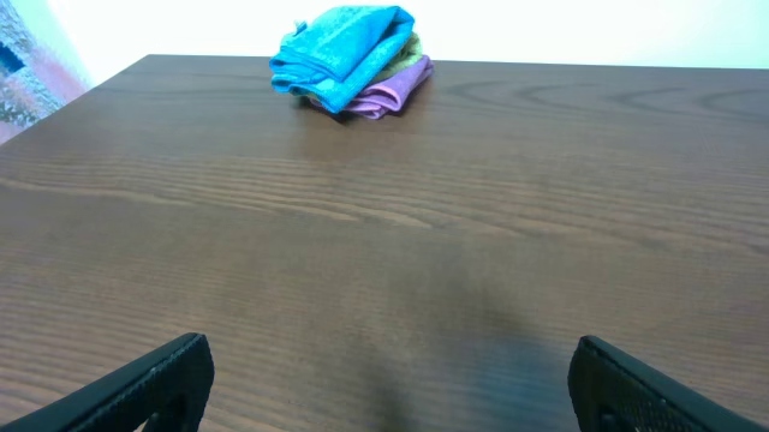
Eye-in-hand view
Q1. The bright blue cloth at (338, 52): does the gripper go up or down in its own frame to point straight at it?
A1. up

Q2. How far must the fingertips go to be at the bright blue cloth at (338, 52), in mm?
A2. 370 mm

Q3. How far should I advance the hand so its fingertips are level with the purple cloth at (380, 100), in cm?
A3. 38.5 cm

